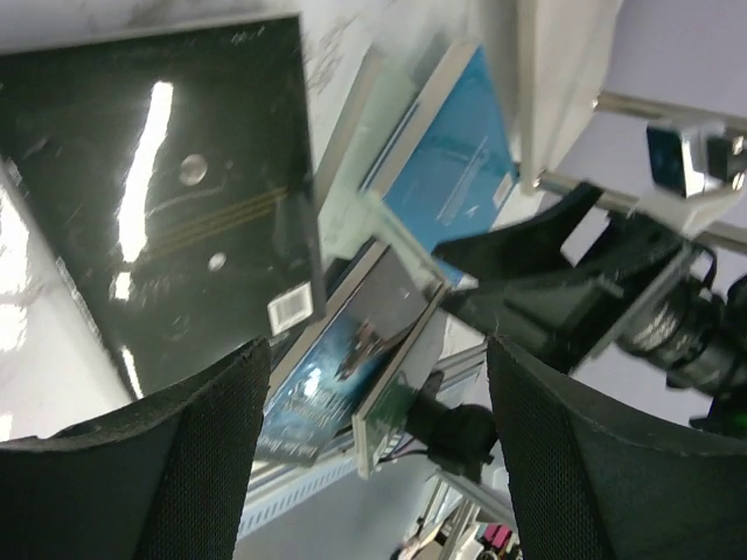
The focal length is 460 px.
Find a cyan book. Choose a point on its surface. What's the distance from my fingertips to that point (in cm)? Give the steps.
Where the fingertips would meet: at (375, 338), depth ≈ 14.9 cm
Cyan book: at (320, 382), depth ≈ 41.1 cm
Forward = object depth - fingertip depth = 41.1 - 14.9 = 26.2 cm
Right of the fingertips ≈ -5.2 cm
Down from the fingertips ≈ 7.2 cm
Total distance = sqrt(forward^2 + right^2 + down^2) = sqrt(26.2^2 + (-5.2)^2 + 7.2^2) = 27.7 cm
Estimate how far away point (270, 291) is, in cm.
31.2
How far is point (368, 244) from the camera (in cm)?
39.6
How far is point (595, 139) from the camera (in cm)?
77.7
